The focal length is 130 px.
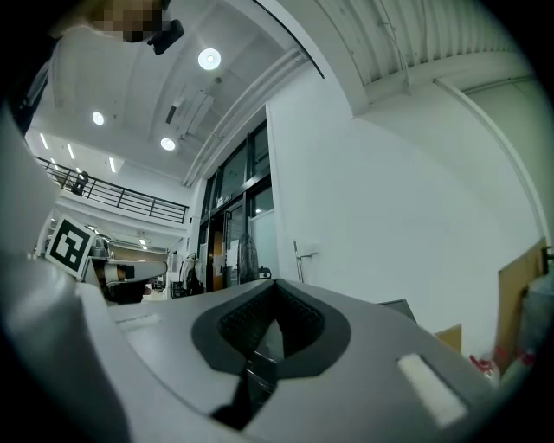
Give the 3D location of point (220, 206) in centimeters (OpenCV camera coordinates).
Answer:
(-136.5, -26.3, 301.0)

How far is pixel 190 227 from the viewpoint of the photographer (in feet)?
12.654

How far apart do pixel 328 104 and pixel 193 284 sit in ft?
13.189

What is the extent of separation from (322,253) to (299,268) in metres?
0.231

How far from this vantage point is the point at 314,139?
1313mm

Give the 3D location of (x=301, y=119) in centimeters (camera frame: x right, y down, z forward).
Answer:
(33.9, -133.5, 153.6)

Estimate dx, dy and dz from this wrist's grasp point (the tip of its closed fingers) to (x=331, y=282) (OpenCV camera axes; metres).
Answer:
(0.419, 0.445, 0.789)

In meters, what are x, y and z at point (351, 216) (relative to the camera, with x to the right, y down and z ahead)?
(0.566, -0.004, 0.912)

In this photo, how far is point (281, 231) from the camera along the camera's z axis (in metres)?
1.327

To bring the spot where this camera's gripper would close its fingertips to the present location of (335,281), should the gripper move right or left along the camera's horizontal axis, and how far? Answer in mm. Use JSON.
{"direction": "right", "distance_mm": 446}

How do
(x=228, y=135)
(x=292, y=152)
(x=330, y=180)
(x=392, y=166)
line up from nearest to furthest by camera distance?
1. (x=392, y=166)
2. (x=330, y=180)
3. (x=292, y=152)
4. (x=228, y=135)

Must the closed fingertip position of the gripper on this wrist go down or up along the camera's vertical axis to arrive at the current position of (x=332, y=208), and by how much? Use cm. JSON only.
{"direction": "up", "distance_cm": 12.1}

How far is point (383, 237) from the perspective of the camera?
0.733 meters

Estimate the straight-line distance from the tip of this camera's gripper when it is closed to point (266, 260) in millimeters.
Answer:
1813

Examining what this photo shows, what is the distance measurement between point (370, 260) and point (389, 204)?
407 millimetres

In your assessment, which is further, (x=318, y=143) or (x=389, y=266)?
(x=318, y=143)

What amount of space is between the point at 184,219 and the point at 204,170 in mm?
2123

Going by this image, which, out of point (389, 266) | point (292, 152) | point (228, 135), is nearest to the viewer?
point (389, 266)

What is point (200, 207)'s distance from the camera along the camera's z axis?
13.773 feet

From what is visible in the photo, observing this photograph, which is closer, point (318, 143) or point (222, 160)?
point (318, 143)

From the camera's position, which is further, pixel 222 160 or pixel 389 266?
pixel 222 160

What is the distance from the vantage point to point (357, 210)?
0.890 metres

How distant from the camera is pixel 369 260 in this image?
0.764m

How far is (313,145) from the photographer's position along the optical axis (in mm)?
1304

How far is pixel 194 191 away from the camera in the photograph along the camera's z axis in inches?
191.24

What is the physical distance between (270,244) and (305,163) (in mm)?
1157

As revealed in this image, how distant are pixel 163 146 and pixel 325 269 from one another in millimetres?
5636
